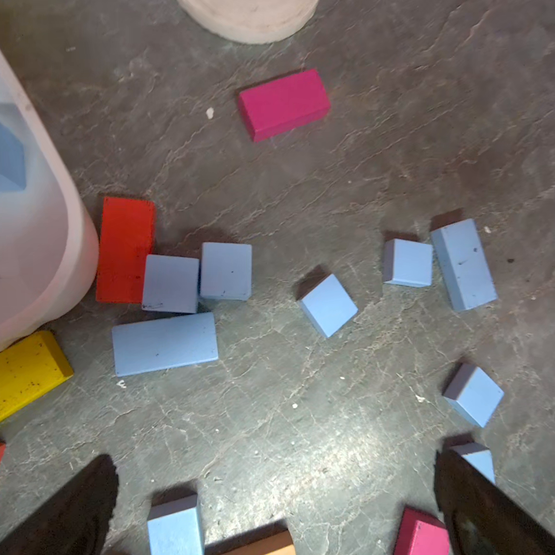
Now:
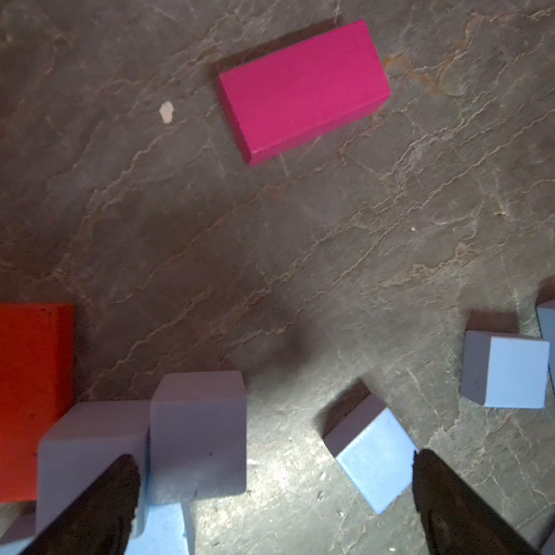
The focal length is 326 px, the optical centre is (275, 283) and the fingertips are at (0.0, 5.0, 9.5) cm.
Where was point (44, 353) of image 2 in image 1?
[145, 225]
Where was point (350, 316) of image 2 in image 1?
[312, 229]
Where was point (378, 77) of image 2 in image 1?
[323, 96]
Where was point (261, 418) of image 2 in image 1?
[259, 284]
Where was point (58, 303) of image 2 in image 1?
[150, 205]
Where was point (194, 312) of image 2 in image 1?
[221, 219]
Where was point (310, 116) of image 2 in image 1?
[287, 115]
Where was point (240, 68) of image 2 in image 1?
[250, 90]
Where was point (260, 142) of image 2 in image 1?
[260, 125]
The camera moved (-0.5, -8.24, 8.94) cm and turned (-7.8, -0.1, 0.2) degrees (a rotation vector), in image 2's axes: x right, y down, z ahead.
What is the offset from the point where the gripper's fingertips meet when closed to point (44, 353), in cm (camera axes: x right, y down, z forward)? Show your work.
Match in image 1: (145, 225)
Lens distortion: small
Without the rotation = (145, 225) rotated by (7.8, 0.1, -0.2) degrees = (141, 178)
Parallax in y = 178 − 353 = -175 px
Pixels from centre = 178 − 283 = -105 px
Depth = (focal length × move down − pixels from centre × move ahead) / parallax = (326 × (-8.24) − (-105) × 8.94) / (-175) = (-2686.24 − (-938.7)) / (-175) = -1747.54 / (-175) = 10.0 cm
Right of the camera = (x − centre x) × depth / focal length = (44 − 275) × 10.0 / 326 = -7.1 cm
Down from the camera = (y − centre y) × depth / focal length = (353 − 283) × 10.0 / 326 = 2.1 cm
Offset = (right, down, depth) − fingertips = (-7.1, 2.1, 10.0) − (0.0, 5.0, 9.5) = (-7.1, -2.9, 0.5) cm
Is that point where the fingertips would close? no
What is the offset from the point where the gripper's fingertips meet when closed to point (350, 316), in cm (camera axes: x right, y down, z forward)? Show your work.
Match in image 1: (312, 229)
Lens distortion: small
Without the rotation = (312, 229) rotated by (7.8, 0.1, -0.2) degrees = (314, 182)
Parallax in y = 182 − 316 = -134 px
Pixels from centre = 182 − 283 = -101 px
Depth = (focal length × move down − pixels from centre × move ahead) / parallax = (326 × (-8.24) − (-101) × 8.94) / (-134) = (-2686.24 − (-902.94)) / (-134) = -1783.3 / (-134) = 13.3 cm
Right of the camera = (x − centre x) × depth / focal length = (350 − 275) × 13.3 / 326 = 3.1 cm
Down from the camera = (y − centre y) × depth / focal length = (316 − 283) × 13.3 / 326 = 1.3 cm
Offset = (right, down, depth) − fingertips = (3.1, 1.3, 13.3) − (0.0, 5.0, 9.5) = (3.1, -3.7, 3.8) cm
Is that point where the fingertips would close? no
